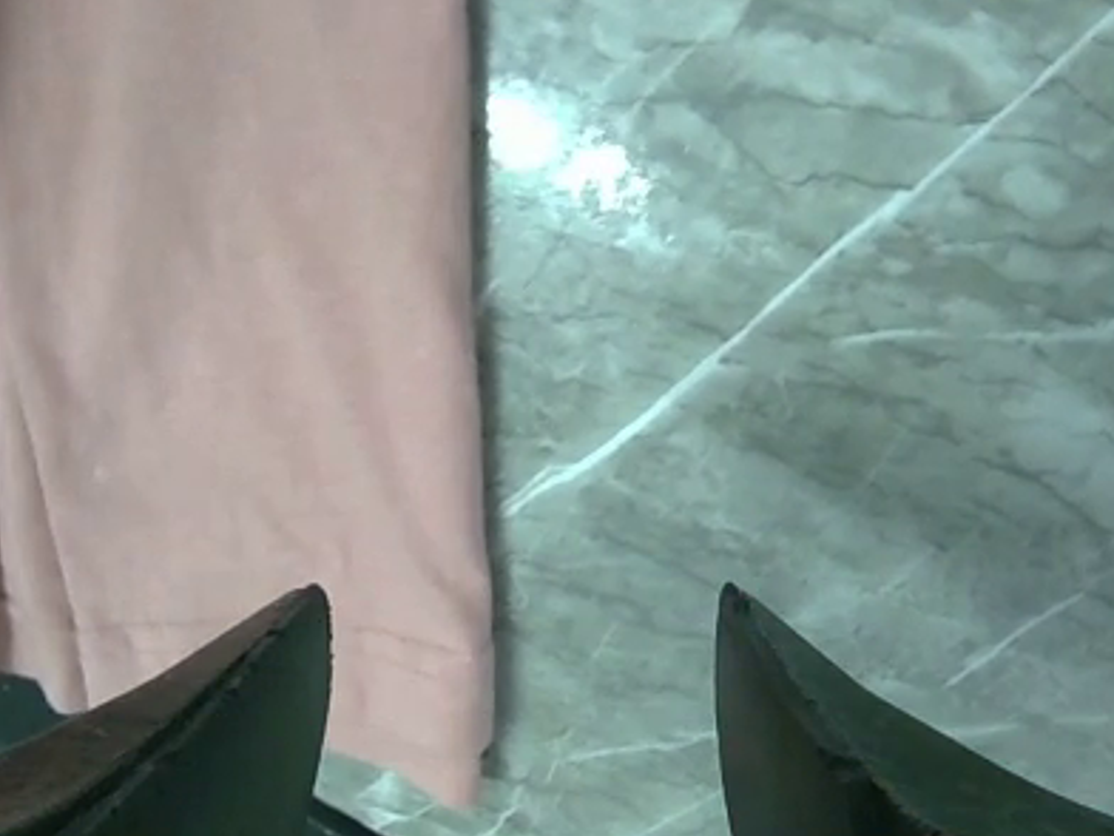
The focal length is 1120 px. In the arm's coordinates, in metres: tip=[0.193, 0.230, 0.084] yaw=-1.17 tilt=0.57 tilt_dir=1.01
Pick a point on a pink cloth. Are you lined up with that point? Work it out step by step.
Pink cloth: at (52, 137)
Going straight down, the gripper lands at: (666, 429)
Error right in the image ≈ -0.131 m
Error up in the image ≈ 0.049 m
Image right, in the arm's axes = (cos(yaw), sin(yaw)) = (cos(-1.17), sin(-1.17)) = (0.390, -0.921)
Image up, in the arm's axes = (-sin(yaw), cos(yaw)) = (0.921, 0.390)
Move = error right · image right + error up · image up = -0.131 · (0.390, -0.921) + 0.049 · (0.921, 0.390) = (-0.006, 0.140) m
New position = tip + move = (0.193, 0.230) + (-0.006, 0.140) = (0.187, 0.370) m
Distance to move = √((-0.006)² + 0.140²) = 0.140 m
Lined up (within 0.02 m)? 0.140 ≥ 0.02, so no
